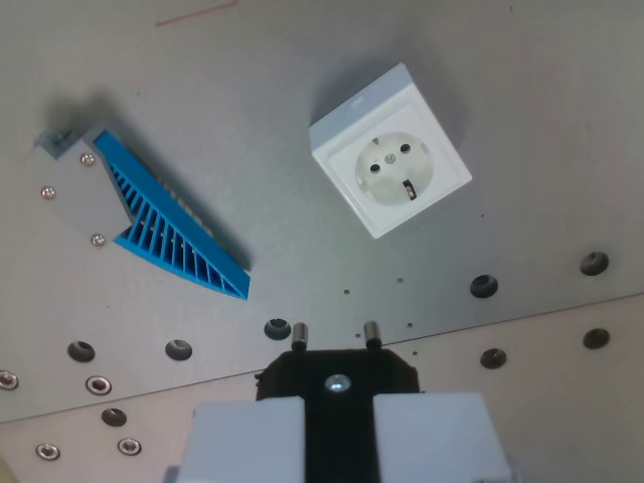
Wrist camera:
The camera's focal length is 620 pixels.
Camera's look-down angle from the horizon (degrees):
63°
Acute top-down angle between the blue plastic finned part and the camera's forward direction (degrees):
41°
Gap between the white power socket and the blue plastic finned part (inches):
3.3 inches
